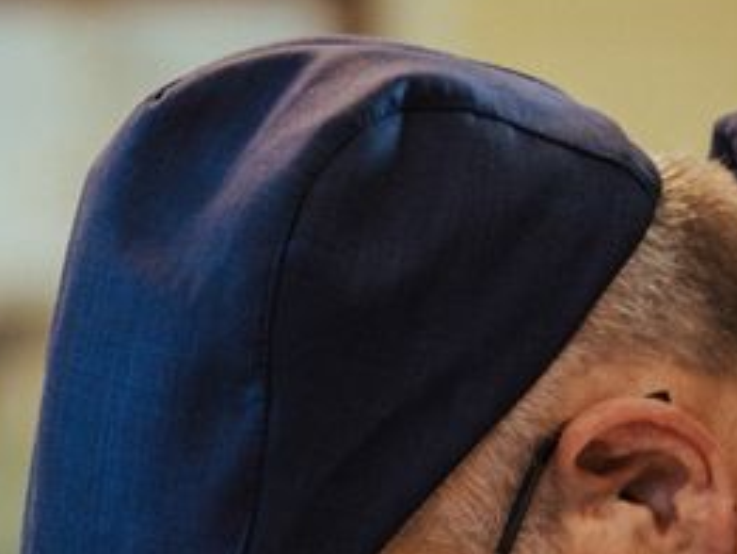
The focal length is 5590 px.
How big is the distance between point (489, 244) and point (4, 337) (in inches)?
283

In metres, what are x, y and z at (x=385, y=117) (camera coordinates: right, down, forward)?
(0.01, -0.07, 2.53)

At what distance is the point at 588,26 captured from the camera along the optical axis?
984 centimetres

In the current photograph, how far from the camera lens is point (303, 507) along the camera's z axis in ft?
8.08

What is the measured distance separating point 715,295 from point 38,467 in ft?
1.21

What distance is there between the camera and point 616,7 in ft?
32.4

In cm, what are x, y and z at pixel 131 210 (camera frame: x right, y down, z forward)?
(-11, -3, 255)

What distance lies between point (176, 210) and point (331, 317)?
13 centimetres

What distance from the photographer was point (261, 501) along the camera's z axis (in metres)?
2.44

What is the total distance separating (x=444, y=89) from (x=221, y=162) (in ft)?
0.36

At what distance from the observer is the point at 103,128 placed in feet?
32.2

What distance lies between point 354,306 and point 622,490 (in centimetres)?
24

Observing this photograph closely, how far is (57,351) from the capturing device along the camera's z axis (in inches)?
100

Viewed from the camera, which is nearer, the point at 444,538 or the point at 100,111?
the point at 444,538

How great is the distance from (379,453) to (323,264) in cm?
10

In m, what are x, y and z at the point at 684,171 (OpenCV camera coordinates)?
(0.16, -0.05, 2.80)

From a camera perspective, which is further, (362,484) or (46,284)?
(46,284)

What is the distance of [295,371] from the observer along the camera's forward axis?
2.45 metres

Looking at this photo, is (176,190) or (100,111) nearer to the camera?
(176,190)

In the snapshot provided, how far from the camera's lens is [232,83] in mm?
2612

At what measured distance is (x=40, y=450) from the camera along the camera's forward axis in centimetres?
255
